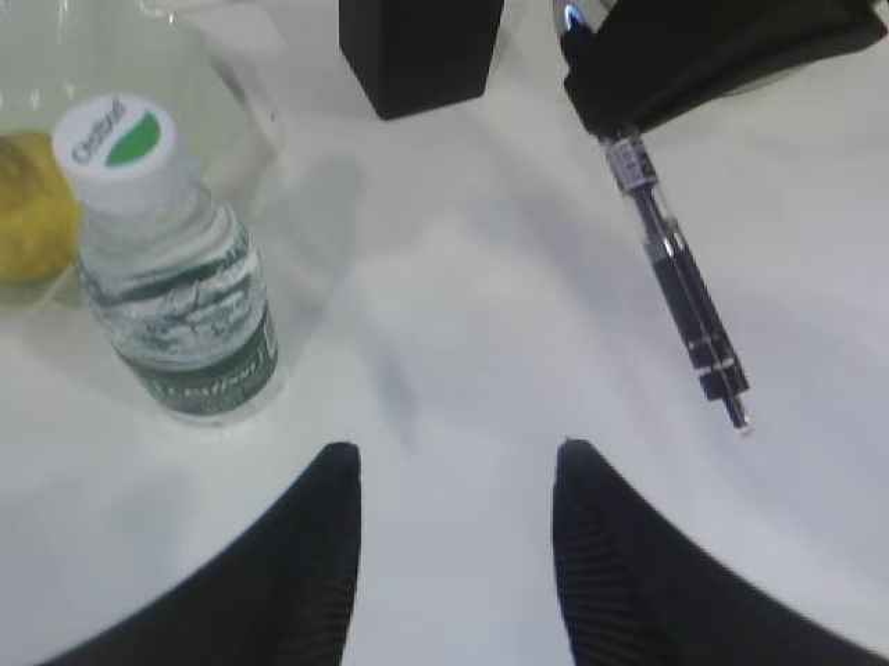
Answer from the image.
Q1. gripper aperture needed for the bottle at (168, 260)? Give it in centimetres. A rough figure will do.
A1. 5 centimetres

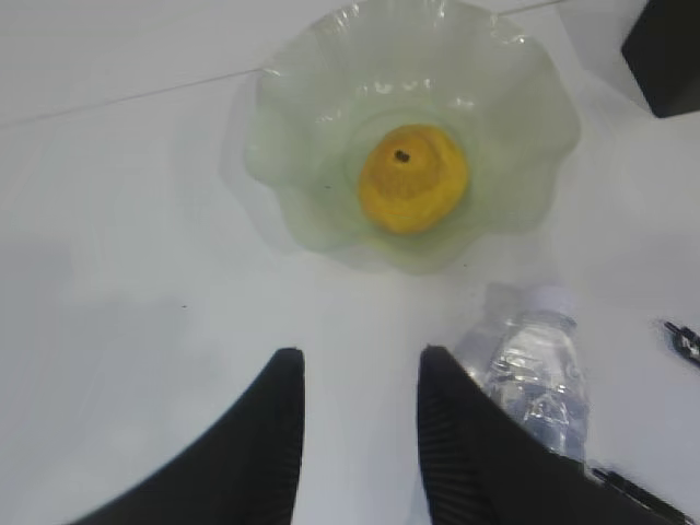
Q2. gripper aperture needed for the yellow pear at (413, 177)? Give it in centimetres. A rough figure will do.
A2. 7 centimetres

